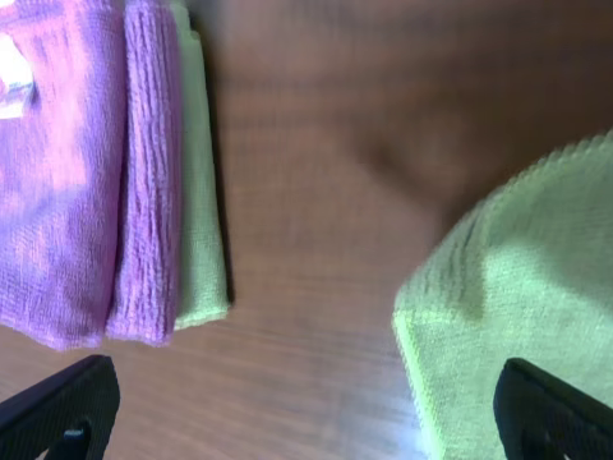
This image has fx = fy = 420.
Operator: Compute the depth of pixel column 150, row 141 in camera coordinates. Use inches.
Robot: 7
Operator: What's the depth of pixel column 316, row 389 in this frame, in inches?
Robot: 7
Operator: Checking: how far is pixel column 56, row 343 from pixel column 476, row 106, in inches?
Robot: 8
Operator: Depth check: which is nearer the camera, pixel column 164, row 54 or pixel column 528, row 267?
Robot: pixel column 528, row 267
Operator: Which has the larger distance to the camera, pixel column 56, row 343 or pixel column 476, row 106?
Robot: pixel column 56, row 343
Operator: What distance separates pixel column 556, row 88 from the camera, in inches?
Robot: 5
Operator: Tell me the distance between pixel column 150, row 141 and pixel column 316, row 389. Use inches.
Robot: 5
